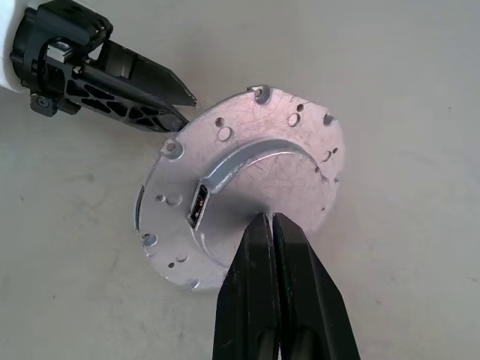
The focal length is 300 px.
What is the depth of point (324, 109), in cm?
11.4
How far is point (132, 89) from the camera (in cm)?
15.6
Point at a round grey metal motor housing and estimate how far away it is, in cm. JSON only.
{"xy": [264, 151], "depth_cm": 9.9}
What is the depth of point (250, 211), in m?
0.105
